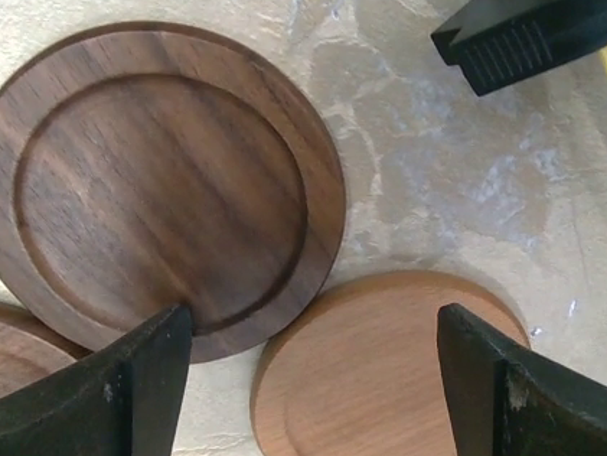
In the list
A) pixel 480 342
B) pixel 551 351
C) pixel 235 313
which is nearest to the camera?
pixel 480 342

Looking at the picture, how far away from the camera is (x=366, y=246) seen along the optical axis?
157 mm

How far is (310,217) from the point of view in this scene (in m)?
0.145

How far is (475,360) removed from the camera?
0.369 ft

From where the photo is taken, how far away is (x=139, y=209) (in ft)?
0.459

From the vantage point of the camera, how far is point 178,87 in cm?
13.0

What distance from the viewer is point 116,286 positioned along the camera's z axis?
0.147m

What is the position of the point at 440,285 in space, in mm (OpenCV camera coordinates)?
(38, 16, 157)

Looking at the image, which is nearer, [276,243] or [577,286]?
[276,243]

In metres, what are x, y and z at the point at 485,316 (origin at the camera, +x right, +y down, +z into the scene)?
(0.053, 0.026, 0.163)

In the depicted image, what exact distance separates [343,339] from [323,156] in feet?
0.178

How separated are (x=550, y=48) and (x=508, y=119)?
1.75 inches

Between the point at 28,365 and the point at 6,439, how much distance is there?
100mm

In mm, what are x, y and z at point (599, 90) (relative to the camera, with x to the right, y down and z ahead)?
(76, -35, 145)

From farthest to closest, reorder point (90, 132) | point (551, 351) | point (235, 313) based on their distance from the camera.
point (551, 351) > point (235, 313) > point (90, 132)

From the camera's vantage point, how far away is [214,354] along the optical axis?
159 mm

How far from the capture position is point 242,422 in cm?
17.8

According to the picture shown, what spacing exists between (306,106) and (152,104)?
0.035 metres

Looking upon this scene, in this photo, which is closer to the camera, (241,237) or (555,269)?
(241,237)

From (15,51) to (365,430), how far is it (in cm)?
14.2

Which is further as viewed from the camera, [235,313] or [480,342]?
[235,313]

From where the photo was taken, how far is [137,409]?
0.343 feet

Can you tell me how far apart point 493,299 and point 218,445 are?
0.098 meters
